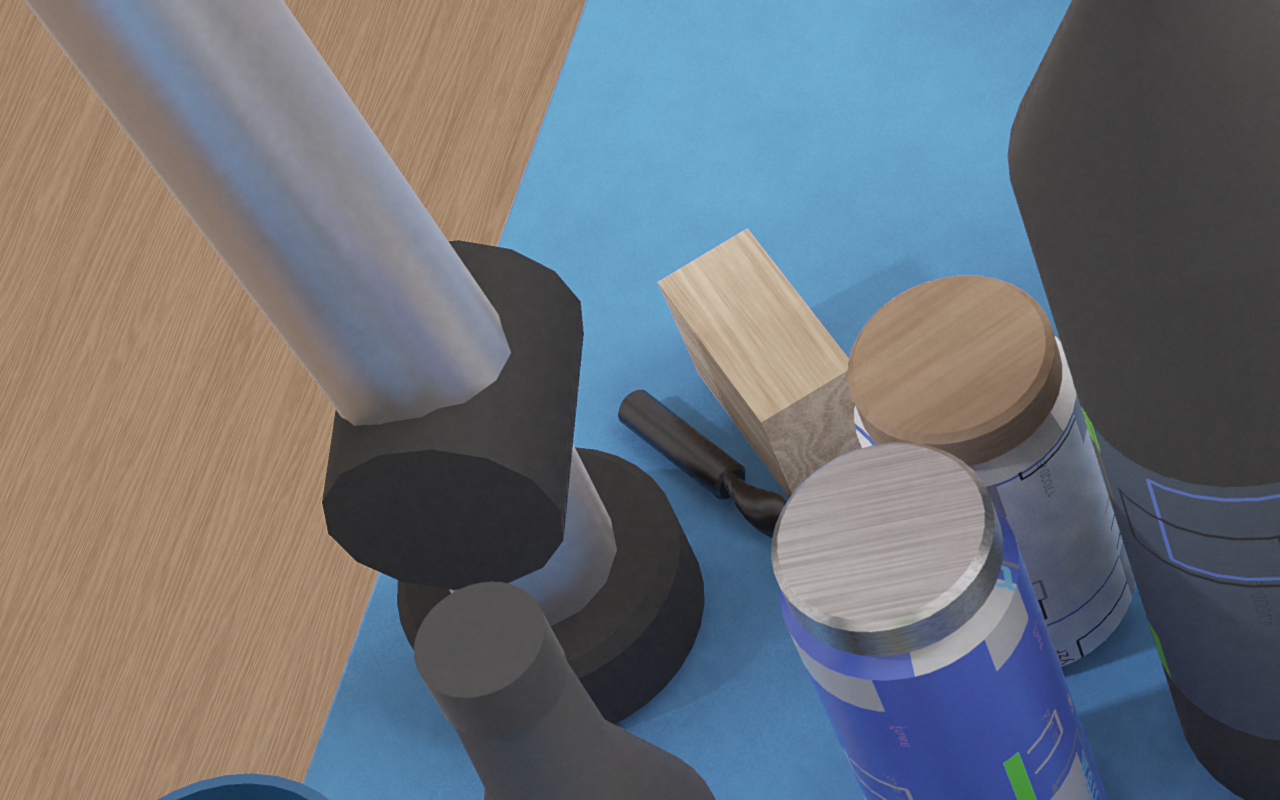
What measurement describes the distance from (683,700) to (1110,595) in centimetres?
13.0

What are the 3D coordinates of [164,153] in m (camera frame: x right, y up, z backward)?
(-0.115, 0.060, -0.889)

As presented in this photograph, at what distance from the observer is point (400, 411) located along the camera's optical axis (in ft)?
3.164

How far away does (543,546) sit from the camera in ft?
3.251

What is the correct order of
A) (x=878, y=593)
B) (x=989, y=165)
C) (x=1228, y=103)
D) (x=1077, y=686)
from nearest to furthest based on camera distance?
(x=1228, y=103), (x=878, y=593), (x=1077, y=686), (x=989, y=165)

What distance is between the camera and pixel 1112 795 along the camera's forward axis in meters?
0.999

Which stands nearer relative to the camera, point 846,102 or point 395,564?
point 395,564

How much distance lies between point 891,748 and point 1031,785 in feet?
0.147

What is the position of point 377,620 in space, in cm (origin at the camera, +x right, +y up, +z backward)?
(-7.9, -6.7, -110.7)

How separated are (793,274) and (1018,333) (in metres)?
0.196

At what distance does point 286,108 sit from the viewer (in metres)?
0.888

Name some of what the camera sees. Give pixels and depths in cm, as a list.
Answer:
- jar [1010, 428]: 94.4 cm

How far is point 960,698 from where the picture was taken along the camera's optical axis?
2.939 feet

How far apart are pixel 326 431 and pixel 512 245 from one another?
1.158m

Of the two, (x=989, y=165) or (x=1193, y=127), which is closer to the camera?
(x=1193, y=127)

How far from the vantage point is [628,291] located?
1.158 metres

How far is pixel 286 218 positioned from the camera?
0.905 m

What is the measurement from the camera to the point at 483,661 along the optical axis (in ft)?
2.605
